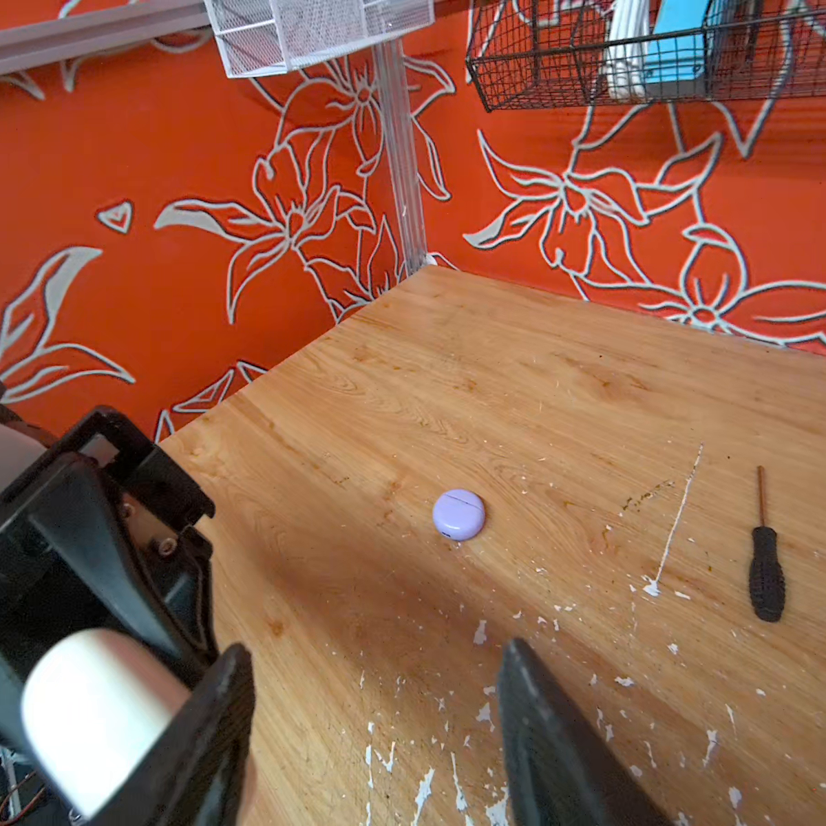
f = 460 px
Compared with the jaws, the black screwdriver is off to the right.
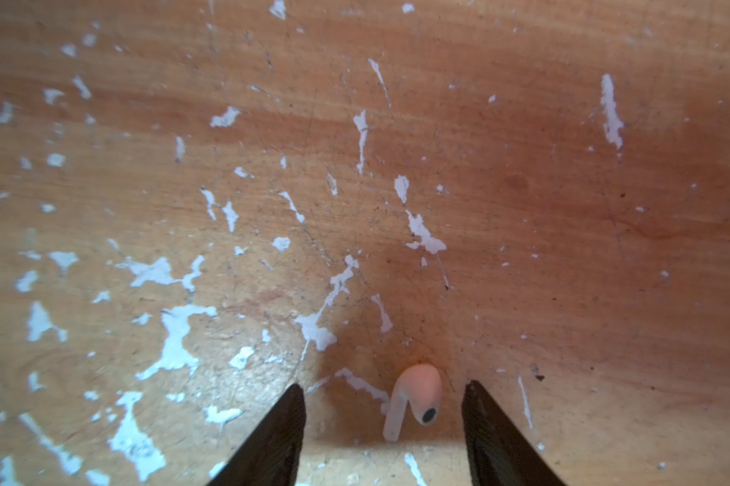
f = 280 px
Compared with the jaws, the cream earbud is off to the right.
